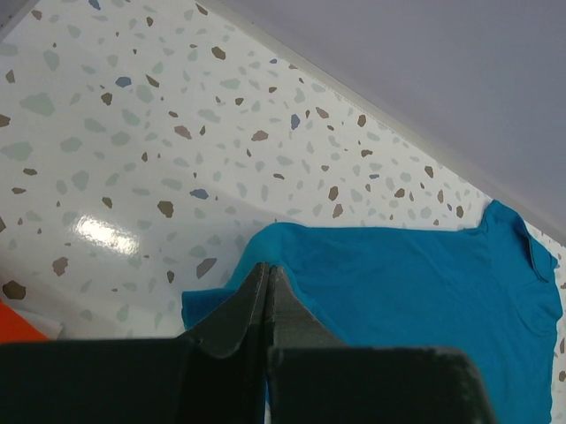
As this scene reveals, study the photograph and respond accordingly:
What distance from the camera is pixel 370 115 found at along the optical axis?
48.6 cm

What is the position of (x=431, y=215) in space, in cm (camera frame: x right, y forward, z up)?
(20.4, 49.2, -0.2)

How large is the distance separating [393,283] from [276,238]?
0.171 m

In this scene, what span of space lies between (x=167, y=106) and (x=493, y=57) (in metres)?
0.361

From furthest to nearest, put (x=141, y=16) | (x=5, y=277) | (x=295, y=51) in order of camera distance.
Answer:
(x=295, y=51), (x=141, y=16), (x=5, y=277)

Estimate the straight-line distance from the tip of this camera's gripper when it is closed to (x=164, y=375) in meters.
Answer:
0.117

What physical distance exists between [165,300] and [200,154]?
0.529 feet

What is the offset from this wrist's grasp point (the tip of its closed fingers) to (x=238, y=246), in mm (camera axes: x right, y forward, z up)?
(-47, 233, -11)

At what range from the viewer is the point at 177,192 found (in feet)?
1.206

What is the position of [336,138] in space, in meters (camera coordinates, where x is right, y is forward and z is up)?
(0.063, 0.457, 0.102)

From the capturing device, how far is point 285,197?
16.27 inches

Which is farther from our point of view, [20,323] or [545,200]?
[545,200]

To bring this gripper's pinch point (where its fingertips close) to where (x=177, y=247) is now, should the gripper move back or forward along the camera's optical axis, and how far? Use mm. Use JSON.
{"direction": "forward", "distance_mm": 209}

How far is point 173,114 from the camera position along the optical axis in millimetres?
382

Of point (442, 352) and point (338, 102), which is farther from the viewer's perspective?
point (338, 102)

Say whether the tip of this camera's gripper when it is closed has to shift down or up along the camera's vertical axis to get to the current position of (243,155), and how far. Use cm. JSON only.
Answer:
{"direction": "up", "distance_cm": 9.3}

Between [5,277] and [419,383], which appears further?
[5,277]

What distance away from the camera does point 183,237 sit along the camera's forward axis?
361 mm

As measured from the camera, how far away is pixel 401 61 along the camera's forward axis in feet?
1.377

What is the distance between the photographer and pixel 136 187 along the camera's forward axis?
0.354 metres

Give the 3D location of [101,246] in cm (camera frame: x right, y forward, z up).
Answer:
(-18.2, 33.2, -3.0)

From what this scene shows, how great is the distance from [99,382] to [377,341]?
434 mm

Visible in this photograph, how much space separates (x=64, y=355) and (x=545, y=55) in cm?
45.9

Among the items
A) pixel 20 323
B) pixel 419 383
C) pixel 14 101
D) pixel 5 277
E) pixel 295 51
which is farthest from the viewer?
pixel 295 51

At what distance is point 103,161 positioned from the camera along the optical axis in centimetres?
34.6

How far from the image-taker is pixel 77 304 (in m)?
0.316

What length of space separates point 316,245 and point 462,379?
384 mm
